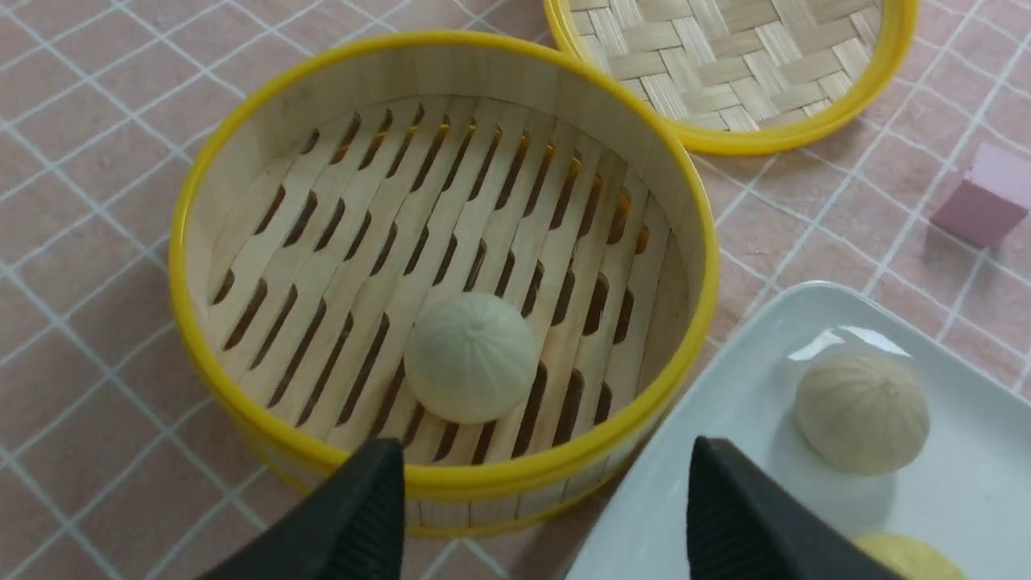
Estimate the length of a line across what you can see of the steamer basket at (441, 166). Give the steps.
Actual span ≈ 21.4 cm
Edge pixels: (187, 180), (688, 368)
Span in the image = sqrt((688 - 187)^2 + (368 - 180)^2) = 535 px
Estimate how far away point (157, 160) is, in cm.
37.4
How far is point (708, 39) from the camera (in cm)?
44.7
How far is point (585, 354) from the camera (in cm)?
31.2
